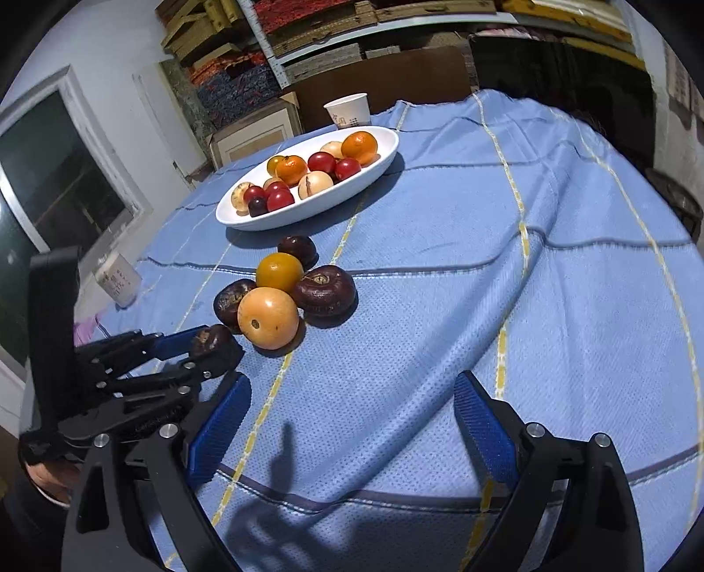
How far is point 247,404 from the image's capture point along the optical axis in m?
0.105

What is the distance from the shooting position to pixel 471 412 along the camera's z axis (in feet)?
0.308

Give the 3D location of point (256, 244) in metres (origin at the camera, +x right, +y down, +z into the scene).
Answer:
(-0.109, -0.062, 0.286)

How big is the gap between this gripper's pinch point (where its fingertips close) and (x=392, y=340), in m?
0.041

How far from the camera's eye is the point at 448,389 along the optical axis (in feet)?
0.391

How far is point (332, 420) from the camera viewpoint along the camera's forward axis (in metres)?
0.141

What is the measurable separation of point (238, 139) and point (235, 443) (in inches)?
62.90

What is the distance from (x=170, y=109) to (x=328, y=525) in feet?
6.148

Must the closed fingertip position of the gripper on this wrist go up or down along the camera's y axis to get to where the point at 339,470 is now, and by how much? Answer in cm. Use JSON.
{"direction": "down", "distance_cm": 4.0}

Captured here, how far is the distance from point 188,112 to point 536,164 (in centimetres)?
183.4

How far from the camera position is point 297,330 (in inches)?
6.99

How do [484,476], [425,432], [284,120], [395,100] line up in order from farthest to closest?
[284,120] → [395,100] → [425,432] → [484,476]

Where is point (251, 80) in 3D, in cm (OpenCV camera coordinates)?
(-57.3, -123.2, 106.4)

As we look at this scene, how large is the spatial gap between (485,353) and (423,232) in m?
0.116

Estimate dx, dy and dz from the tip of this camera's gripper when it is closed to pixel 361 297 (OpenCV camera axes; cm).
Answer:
(0.4, -3.8, 6.2)

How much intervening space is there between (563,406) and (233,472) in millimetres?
193

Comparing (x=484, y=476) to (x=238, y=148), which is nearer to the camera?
(x=484, y=476)

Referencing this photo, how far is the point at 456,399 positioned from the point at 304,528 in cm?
10.0

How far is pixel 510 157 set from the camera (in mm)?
253

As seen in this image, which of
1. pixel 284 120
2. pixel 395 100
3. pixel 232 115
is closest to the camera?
pixel 395 100

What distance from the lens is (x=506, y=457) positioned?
0.062m

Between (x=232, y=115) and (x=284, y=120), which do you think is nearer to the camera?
(x=284, y=120)

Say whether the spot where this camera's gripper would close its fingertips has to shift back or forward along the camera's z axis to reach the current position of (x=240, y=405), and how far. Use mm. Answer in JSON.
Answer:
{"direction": "back", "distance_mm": 32}

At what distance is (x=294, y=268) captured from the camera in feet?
0.633

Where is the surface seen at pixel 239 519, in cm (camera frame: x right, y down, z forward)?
(-6.8, 13.0, 11.0)

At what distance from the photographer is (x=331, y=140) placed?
38.8 cm

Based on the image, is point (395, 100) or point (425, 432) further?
point (395, 100)
